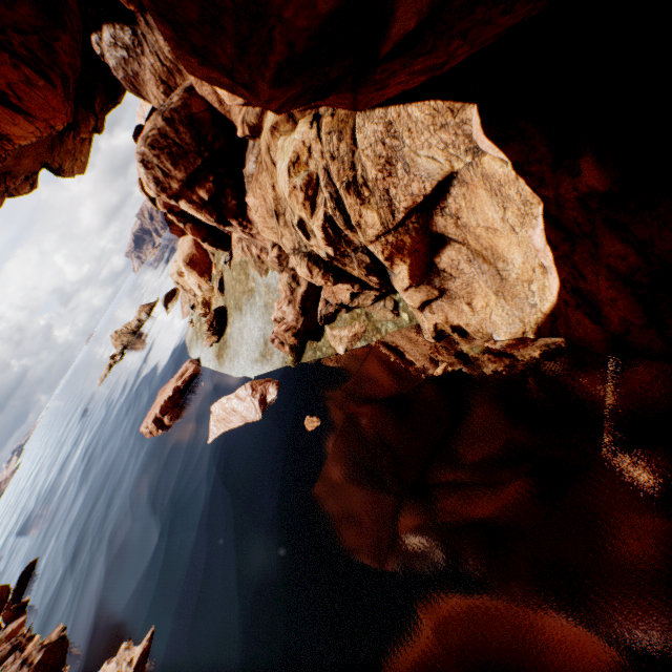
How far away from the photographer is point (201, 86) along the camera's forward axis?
7027 millimetres

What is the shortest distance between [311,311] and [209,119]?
4916 mm

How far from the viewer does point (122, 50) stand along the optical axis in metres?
7.36

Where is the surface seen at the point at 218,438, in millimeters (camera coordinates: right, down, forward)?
(-4072, 3561, 11688)

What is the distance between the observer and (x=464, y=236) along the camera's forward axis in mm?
5160

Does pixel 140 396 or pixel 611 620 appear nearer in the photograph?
pixel 611 620

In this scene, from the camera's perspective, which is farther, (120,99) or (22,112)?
(120,99)

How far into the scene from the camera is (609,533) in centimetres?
358

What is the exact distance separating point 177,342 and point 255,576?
65.8 feet

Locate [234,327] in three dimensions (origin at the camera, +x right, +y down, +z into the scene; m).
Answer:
(-4.12, -0.36, 13.66)

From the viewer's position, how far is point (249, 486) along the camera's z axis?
8.95 meters

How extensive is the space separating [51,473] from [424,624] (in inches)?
2213

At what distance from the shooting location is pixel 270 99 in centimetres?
206

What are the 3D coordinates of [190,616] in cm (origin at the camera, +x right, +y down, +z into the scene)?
(-353, 682, 816)

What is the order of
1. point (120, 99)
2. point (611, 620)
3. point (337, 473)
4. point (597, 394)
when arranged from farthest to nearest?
point (120, 99) → point (337, 473) → point (597, 394) → point (611, 620)

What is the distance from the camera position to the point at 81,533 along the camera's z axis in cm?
1902

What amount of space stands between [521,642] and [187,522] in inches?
389

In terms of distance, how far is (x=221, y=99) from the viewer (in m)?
7.04

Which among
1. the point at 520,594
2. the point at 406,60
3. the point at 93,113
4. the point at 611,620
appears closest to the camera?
the point at 406,60

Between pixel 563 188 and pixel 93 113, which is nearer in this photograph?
pixel 563 188

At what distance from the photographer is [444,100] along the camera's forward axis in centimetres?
426

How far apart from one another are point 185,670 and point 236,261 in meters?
11.9

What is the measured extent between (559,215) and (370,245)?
251cm
